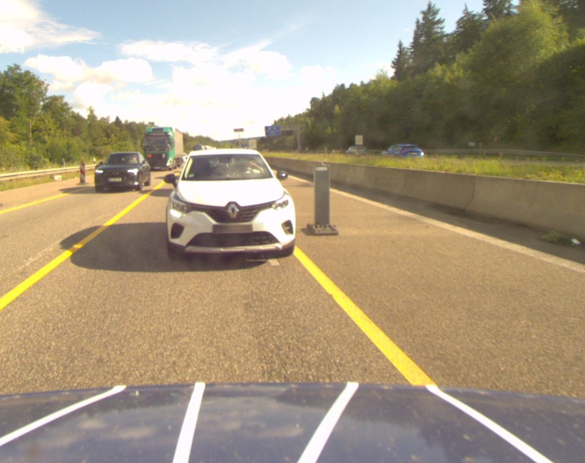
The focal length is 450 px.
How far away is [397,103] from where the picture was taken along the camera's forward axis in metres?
67.6

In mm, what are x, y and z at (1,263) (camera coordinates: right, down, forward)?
(-4624, 557, 6539)

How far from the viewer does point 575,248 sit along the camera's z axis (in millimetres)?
8019

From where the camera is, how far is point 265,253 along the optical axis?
604 cm

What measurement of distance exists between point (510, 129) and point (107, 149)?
55.8 metres

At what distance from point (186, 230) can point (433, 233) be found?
17.7ft

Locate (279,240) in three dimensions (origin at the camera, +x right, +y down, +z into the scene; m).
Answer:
(-0.26, 0.10, 6.20)

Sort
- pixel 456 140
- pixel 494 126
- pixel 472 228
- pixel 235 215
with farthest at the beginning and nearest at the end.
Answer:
pixel 456 140
pixel 494 126
pixel 472 228
pixel 235 215

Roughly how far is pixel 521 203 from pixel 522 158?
3157cm

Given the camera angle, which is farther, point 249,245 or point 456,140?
point 456,140

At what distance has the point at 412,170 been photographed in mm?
14673

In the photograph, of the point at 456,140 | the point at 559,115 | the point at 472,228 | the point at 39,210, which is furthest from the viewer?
the point at 456,140

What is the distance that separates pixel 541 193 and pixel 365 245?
3.27 m

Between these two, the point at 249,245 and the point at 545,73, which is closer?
the point at 249,245

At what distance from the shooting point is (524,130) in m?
43.4

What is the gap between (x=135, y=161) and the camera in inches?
745

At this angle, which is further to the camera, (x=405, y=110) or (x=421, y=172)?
(x=405, y=110)

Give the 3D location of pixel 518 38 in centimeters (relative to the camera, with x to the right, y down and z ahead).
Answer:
(1937, -1738, 4287)

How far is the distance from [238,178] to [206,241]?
2.60 m

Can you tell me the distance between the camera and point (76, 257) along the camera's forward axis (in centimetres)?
697

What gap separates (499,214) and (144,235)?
7054mm

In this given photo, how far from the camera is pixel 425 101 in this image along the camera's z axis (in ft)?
197

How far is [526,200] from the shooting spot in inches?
367
